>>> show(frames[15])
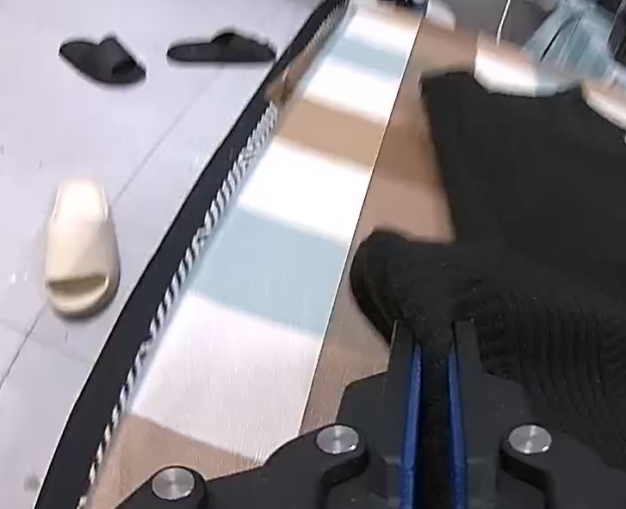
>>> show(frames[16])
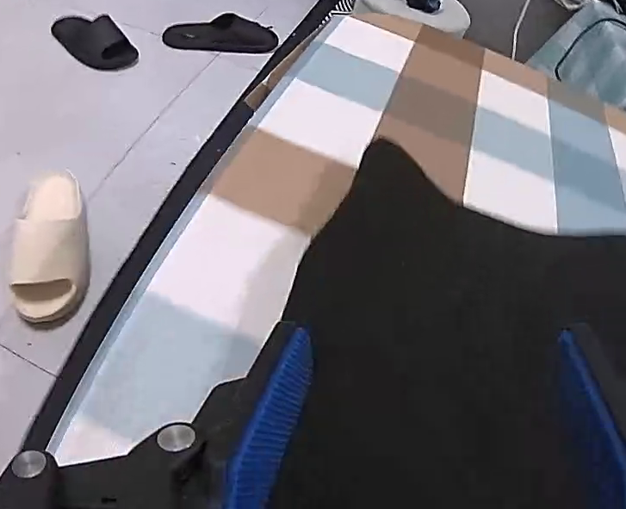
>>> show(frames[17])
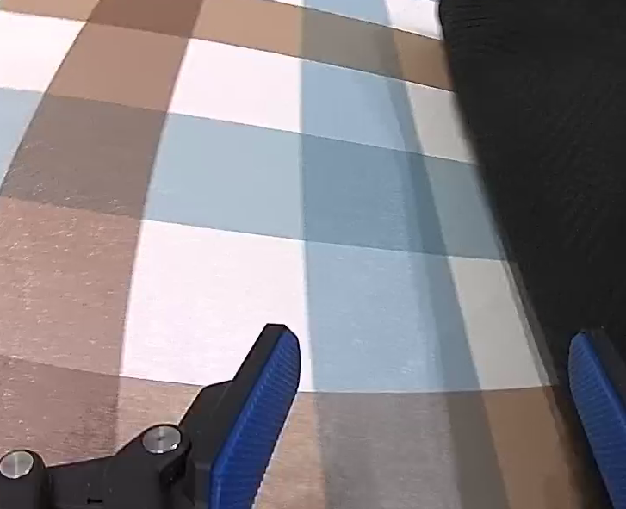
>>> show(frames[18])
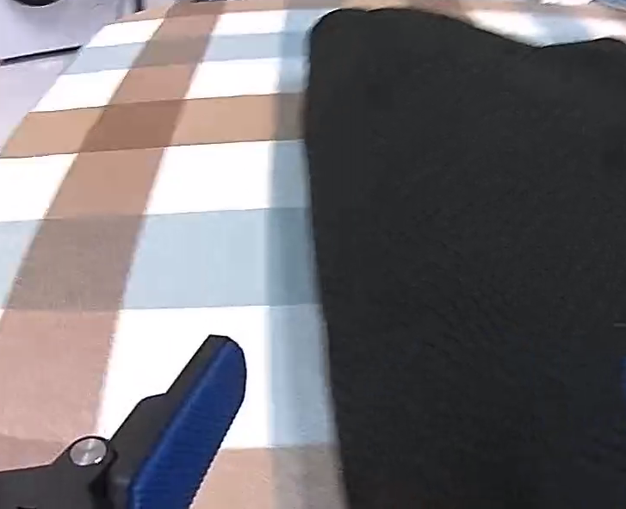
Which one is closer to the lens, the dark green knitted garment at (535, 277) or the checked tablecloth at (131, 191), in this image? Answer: That would be the dark green knitted garment.
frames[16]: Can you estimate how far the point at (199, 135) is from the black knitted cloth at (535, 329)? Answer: The distance is about 100.1 centimetres.
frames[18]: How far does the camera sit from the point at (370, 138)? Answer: 32.5 centimetres from the camera.
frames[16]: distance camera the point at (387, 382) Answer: The camera is 24.5 centimetres from the point at (387, 382).
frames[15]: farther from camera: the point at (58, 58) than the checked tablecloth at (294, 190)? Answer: yes
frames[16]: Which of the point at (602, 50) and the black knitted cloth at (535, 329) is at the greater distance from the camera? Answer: I'd go with the point at (602, 50).
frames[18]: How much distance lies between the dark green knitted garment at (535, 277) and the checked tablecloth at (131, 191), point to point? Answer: 24.3 centimetres or so.
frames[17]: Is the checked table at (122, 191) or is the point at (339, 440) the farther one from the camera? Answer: The checked table at (122, 191).
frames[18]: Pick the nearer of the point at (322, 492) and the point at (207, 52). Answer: I'd say the point at (322, 492).
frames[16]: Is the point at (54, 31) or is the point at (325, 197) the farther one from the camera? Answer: That would be the point at (54, 31).
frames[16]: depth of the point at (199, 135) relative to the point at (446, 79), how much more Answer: That's about 69.6 centimetres.
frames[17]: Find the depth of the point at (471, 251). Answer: Depth: 26.9 centimetres.
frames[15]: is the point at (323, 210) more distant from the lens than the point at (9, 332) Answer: no
